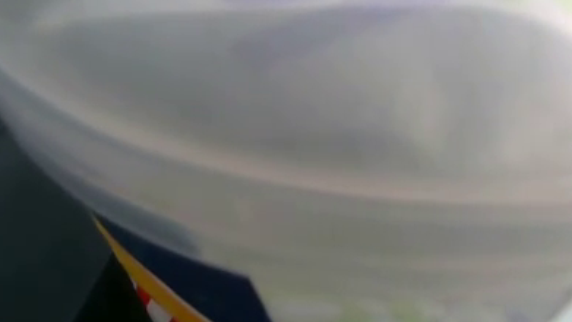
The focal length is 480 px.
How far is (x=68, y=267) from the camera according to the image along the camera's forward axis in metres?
0.297

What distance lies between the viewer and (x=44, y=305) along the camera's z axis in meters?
0.278

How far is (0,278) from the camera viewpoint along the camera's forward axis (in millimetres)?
284

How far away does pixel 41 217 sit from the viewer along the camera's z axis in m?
0.314

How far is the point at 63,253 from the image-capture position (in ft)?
0.990
